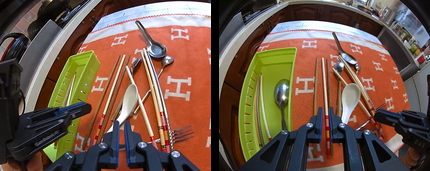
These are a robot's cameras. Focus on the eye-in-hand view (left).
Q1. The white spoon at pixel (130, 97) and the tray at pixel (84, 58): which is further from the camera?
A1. the tray

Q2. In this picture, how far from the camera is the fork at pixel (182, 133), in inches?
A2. 4.8 in

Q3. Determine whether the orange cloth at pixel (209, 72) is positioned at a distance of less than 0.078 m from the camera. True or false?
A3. false

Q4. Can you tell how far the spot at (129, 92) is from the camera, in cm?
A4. 19.2 cm

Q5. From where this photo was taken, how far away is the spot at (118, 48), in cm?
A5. 29.2 cm

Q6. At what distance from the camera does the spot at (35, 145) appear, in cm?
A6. 8.5 cm

